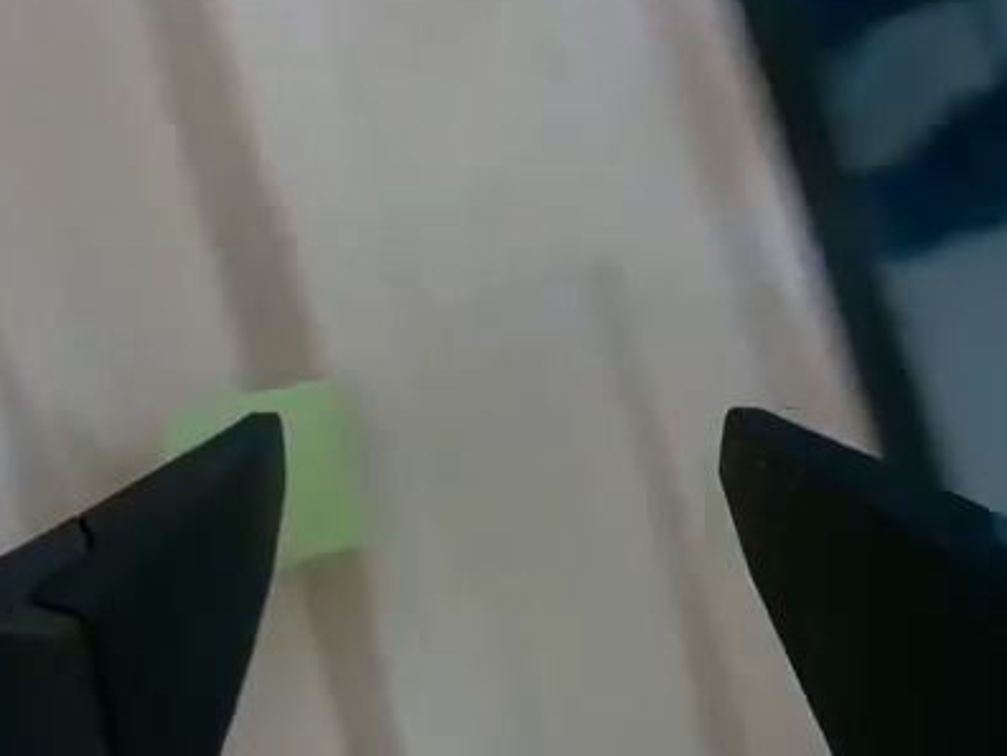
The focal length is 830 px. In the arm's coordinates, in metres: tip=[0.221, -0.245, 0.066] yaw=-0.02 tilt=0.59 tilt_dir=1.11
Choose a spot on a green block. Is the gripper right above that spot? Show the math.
Green block: at (321, 530)
Where the gripper would land: (381, 453)
Offset right in the picture ≈ -0.017 m
Offset up in the picture ≈ -0.013 m
Picture right, in the arm's axes = (cos(yaw), sin(yaw)) = (cos(-0.02), sin(-0.02)) = (1.000, -0.020)
Picture up, in the arm's axes = (-sin(yaw), cos(yaw)) = (0.020, 1.000)
Move = offset right · picture right + offset up · picture up = -0.017 · (1.000, -0.020) + (-0.013) · (0.020, 1.000) = (-0.017, -0.013) m
New position = tip + move = (0.221, -0.245) + (-0.017, -0.013) = (0.204, -0.258) m
Distance to move = √((-0.017)² + (-0.013)²) = 0.021 m
Lined up (within 0.02 m)? 0.021 ≥ 0.02, so no
